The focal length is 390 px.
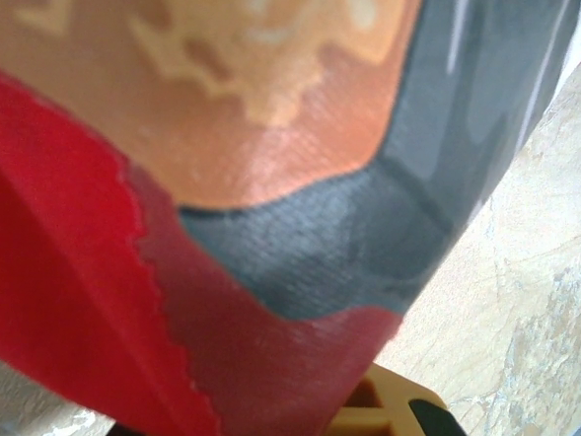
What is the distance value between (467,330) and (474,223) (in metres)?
0.050

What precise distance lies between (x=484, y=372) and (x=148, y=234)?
201 mm

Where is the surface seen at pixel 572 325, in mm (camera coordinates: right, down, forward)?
(172, 65, 239)

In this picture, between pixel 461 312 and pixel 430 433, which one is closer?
pixel 430 433

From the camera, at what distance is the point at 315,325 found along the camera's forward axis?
0.050 metres

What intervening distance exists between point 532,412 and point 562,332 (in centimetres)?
5.1

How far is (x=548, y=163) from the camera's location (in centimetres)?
18.8

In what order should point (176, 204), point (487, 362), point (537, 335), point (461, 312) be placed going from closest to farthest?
1. point (176, 204)
2. point (461, 312)
3. point (487, 362)
4. point (537, 335)

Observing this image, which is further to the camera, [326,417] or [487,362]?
[487,362]

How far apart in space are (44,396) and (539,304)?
0.227m

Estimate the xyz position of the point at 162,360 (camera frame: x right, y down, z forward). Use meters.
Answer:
(-0.016, 0.018, 0.048)

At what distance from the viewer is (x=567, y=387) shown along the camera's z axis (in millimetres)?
253

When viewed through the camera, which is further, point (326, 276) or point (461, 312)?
point (461, 312)

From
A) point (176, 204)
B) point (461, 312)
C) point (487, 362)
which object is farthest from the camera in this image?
point (487, 362)

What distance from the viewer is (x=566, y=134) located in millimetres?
192

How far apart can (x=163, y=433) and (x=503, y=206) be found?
16.9 cm

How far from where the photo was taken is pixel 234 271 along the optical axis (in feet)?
0.147

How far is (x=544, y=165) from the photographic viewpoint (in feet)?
0.609

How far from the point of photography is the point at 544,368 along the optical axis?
0.229 meters

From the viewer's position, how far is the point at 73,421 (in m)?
0.091

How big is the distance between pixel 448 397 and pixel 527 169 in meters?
0.111

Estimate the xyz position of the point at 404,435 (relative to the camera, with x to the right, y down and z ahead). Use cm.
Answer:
(1.6, 3.1, 5.5)

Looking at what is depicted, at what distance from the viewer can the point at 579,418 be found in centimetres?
27.4
